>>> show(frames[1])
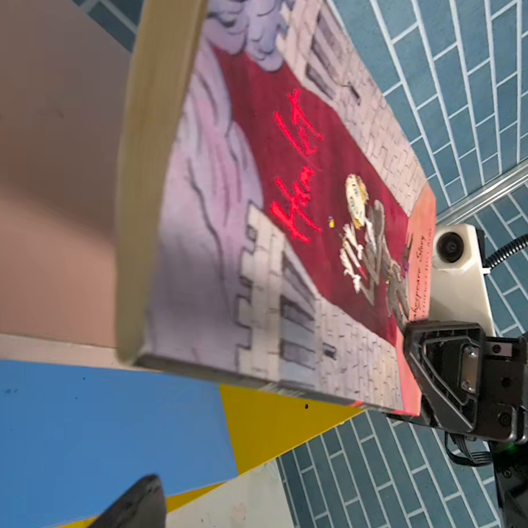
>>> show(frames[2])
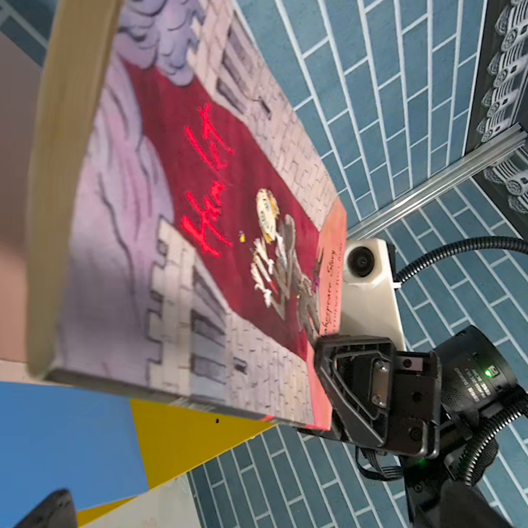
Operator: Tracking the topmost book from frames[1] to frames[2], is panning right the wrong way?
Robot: yes
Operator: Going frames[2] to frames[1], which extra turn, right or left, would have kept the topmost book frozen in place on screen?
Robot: right
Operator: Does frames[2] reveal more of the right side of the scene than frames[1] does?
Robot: yes
